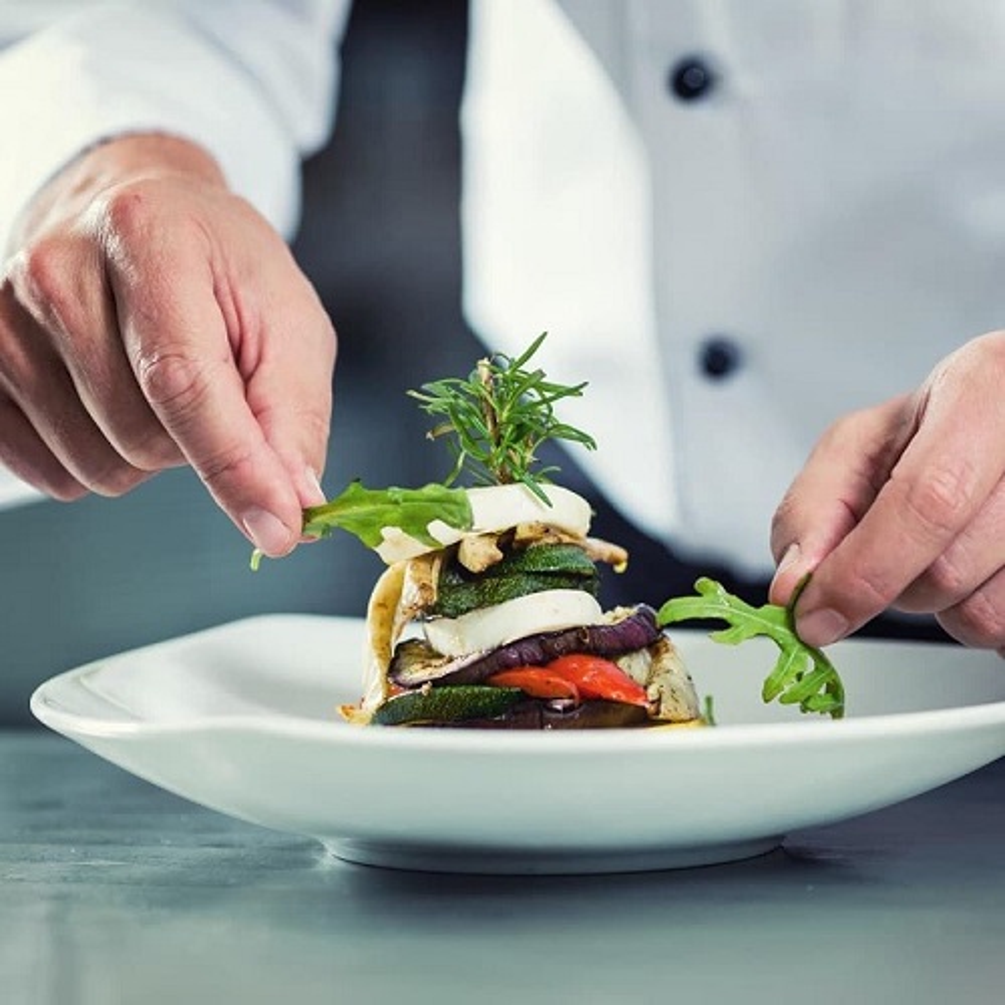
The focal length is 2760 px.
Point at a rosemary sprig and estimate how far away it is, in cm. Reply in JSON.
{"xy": [501, 421], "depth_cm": 74.1}
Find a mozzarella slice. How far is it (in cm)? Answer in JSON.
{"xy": [495, 519], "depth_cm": 72.9}
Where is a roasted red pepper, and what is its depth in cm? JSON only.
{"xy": [575, 680], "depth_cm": 71.7}
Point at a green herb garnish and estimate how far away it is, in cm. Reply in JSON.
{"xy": [386, 513], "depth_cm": 71.7}
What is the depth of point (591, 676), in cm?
71.9
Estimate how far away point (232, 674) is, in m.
0.86
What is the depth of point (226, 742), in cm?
61.7
